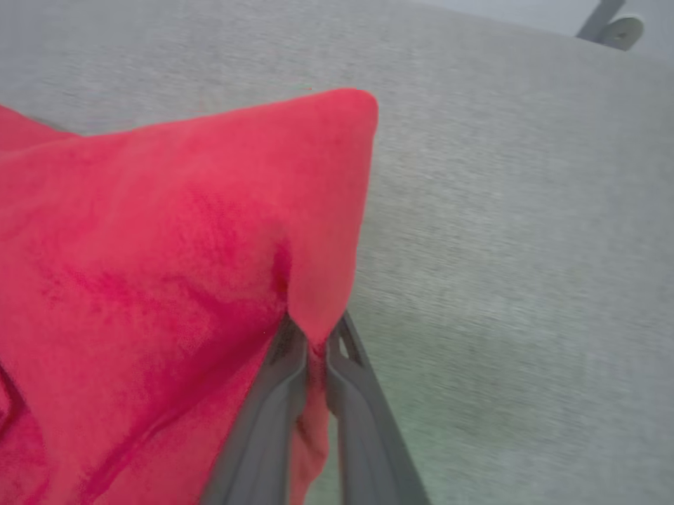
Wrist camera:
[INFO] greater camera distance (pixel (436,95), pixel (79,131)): Pixel (436,95)
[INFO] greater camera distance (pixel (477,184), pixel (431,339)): Pixel (477,184)
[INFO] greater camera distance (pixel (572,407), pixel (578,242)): Pixel (578,242)
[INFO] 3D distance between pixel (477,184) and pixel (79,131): 8.9 in
